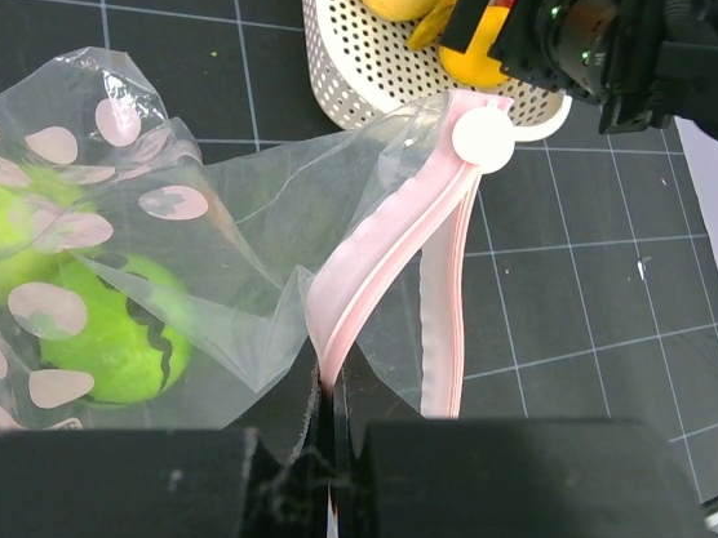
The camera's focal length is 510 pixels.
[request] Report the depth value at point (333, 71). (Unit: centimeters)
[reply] 37
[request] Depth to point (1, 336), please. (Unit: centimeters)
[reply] 29
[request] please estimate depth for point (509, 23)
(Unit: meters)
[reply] 0.35
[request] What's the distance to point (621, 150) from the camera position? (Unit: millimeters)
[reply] 605
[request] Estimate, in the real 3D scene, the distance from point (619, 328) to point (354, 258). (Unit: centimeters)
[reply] 50
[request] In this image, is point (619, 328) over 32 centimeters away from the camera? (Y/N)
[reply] Y
